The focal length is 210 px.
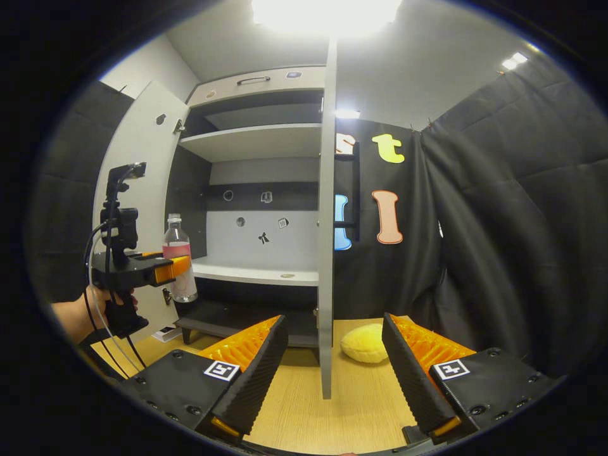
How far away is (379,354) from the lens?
450 mm

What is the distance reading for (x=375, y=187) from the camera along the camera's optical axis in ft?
3.31

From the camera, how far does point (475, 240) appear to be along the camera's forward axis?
2.211 feet

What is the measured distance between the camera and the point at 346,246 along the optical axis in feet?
3.14

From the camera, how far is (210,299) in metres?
0.75

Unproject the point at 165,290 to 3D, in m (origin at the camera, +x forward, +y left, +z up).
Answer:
(0.514, 0.457, -0.217)

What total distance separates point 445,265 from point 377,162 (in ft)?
2.50

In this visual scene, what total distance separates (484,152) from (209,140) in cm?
116.0

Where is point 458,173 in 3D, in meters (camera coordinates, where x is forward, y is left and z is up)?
(0.794, -0.787, 0.333)

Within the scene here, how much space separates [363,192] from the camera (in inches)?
39.38

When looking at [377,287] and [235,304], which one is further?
[377,287]

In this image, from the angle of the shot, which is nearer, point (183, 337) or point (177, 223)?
point (177, 223)

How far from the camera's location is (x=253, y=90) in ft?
1.73

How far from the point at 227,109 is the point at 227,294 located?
837 mm

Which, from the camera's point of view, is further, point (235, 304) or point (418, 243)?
point (418, 243)

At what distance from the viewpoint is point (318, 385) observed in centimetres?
37.5

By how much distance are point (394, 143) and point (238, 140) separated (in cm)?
95.7

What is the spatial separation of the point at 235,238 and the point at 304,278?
43.1 centimetres

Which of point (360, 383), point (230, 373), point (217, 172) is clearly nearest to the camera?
point (230, 373)

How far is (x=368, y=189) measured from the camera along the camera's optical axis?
100.5 centimetres

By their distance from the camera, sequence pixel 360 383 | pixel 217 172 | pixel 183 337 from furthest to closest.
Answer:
pixel 217 172 > pixel 183 337 > pixel 360 383

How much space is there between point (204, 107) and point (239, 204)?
491mm

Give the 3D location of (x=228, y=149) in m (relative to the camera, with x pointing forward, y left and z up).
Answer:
(0.686, 0.295, 0.336)
